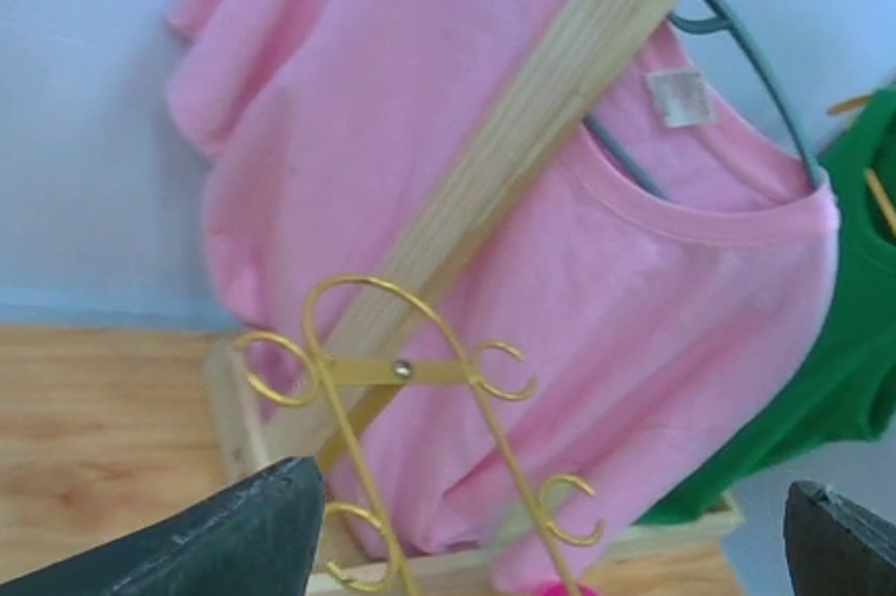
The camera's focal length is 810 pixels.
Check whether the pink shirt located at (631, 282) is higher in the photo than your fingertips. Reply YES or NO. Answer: YES.
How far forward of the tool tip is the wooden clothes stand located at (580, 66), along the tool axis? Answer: Roughly 285 millimeters.
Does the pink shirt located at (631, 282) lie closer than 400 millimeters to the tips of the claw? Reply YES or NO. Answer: YES.
